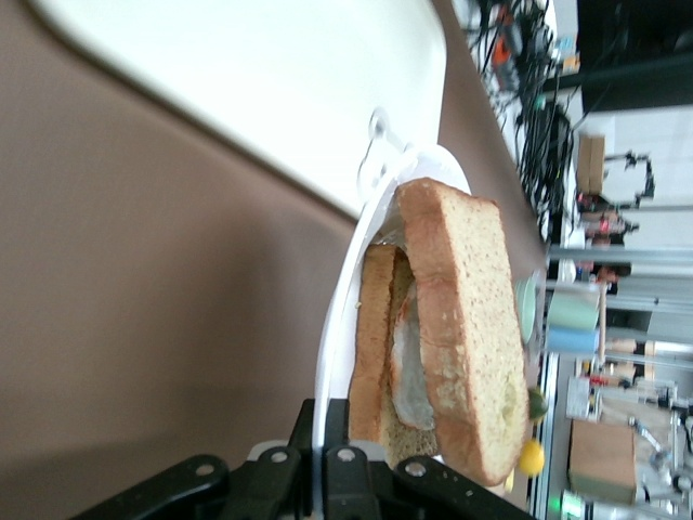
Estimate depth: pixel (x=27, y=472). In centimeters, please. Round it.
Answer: 16 centimeters
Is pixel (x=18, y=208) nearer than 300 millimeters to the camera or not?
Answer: yes
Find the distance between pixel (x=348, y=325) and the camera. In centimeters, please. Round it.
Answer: 19 centimeters
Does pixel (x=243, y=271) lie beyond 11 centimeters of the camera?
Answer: yes
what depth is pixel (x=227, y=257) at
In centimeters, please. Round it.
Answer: 24 centimeters
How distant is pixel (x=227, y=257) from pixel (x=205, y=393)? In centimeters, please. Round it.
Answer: 8 centimeters
